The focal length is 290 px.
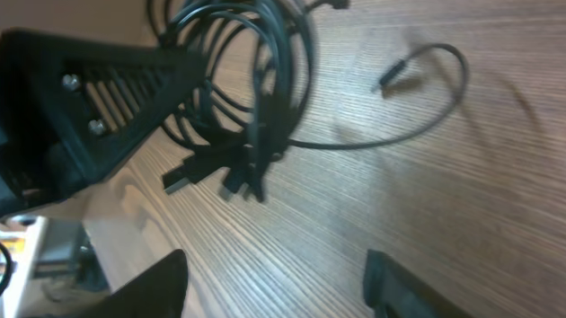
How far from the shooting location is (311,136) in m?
0.290

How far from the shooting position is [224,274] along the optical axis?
1.113 ft

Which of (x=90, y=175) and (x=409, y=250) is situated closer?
(x=90, y=175)

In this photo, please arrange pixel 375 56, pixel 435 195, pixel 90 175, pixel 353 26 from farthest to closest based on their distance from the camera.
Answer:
pixel 353 26
pixel 375 56
pixel 435 195
pixel 90 175

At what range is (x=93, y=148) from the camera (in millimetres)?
118

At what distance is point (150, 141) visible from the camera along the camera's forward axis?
0.537 meters

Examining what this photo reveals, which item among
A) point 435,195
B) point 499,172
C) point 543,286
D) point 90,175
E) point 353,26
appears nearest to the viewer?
point 90,175

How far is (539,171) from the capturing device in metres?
0.172

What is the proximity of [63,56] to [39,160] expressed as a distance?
0.043 meters

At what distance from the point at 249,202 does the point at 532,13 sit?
285 millimetres

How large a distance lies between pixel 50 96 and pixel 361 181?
0.692 feet

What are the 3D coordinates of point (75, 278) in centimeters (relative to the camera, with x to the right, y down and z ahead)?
(-142.5, 82.2, 196.3)

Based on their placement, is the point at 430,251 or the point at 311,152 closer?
the point at 430,251

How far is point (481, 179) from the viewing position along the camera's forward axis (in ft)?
0.625

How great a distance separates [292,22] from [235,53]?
28.2cm

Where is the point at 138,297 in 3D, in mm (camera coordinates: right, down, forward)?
(-31, 30, 63)

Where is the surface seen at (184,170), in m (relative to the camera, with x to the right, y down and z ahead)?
(-0.046, 0.005, 0.136)

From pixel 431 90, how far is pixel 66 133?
0.754 ft

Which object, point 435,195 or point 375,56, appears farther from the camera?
point 375,56

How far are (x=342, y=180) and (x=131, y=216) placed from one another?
44.5 cm

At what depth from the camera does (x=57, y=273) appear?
1.956 meters

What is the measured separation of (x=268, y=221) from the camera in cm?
30.8

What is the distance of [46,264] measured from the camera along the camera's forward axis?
1934 millimetres
